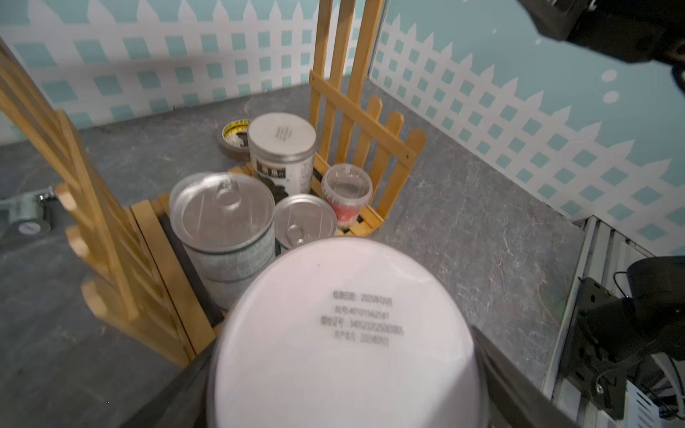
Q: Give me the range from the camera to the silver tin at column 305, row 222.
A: Depth: 273 mm.
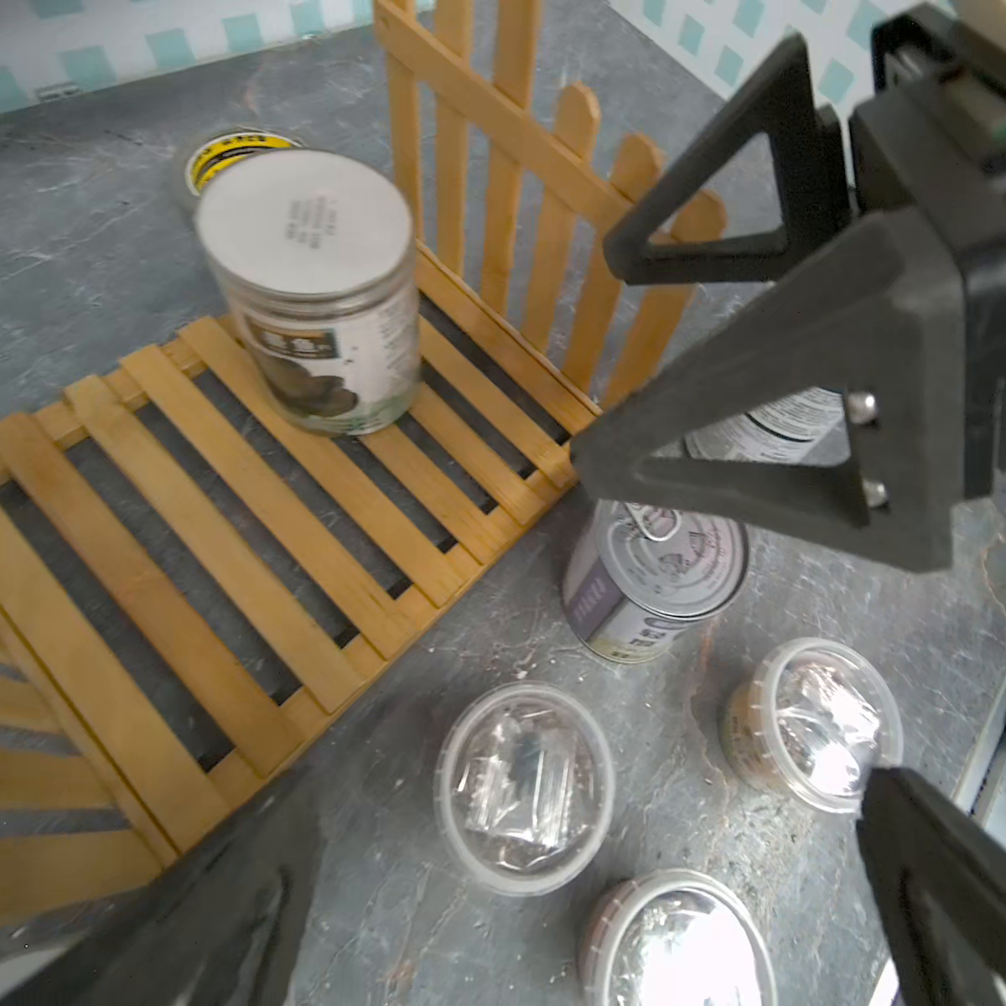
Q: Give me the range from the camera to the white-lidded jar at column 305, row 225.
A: Depth: 236 mm.
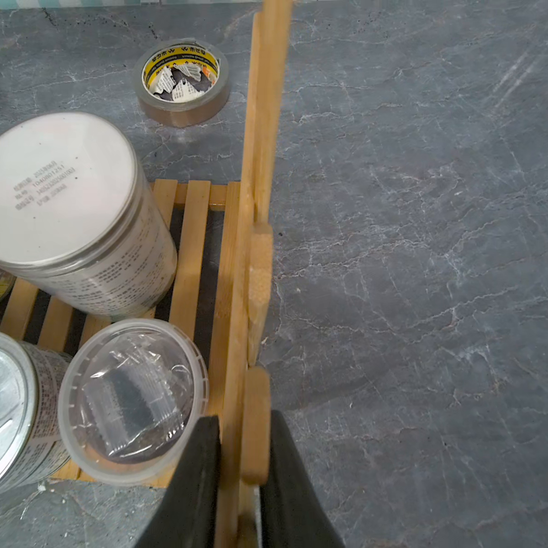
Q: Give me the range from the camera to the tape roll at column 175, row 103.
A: Depth: 311 mm.
